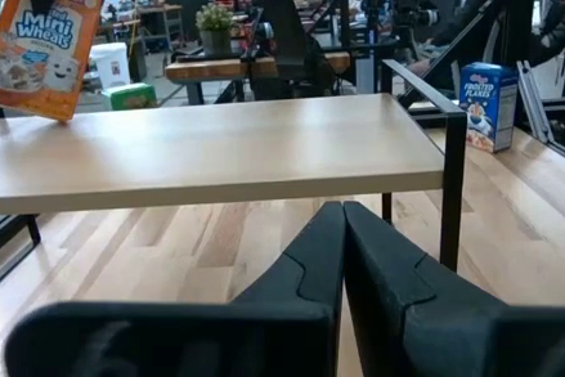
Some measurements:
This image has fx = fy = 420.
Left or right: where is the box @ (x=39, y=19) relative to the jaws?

Left

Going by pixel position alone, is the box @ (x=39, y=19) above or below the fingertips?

Above

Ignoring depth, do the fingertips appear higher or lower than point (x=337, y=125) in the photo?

Lower

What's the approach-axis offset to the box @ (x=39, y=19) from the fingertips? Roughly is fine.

28 centimetres

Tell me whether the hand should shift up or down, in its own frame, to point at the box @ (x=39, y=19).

Up

